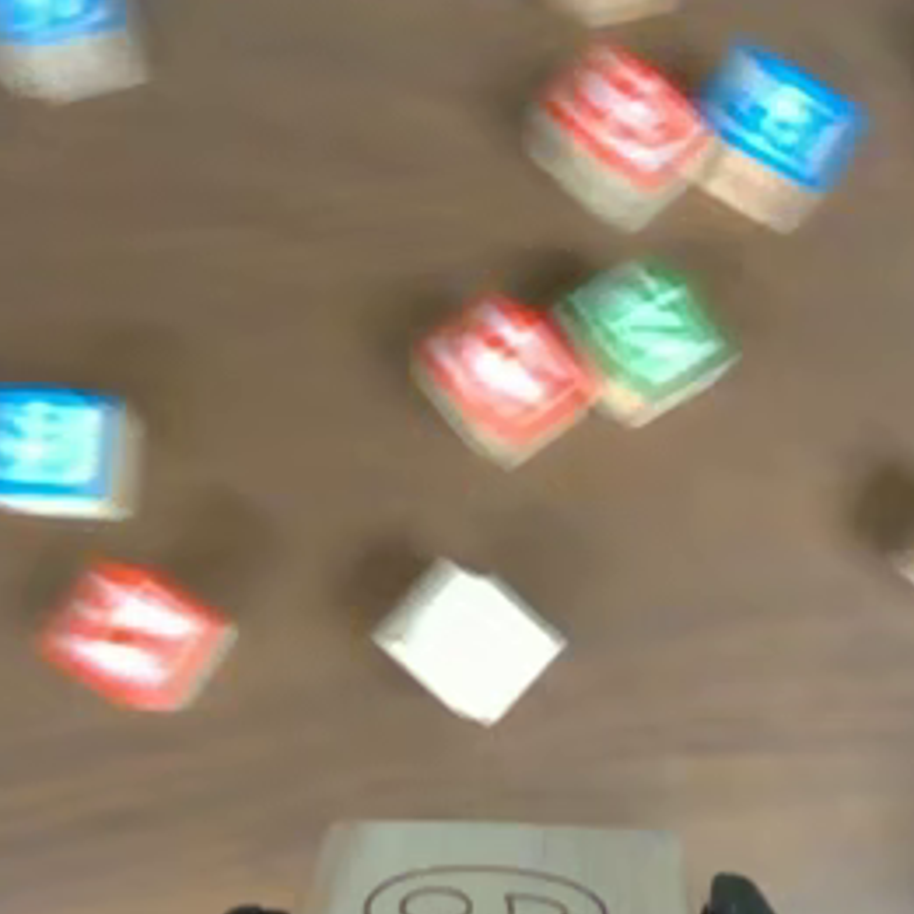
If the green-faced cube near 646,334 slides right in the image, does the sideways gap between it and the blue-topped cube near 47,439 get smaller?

No

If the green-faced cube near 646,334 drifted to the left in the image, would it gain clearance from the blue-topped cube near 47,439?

No

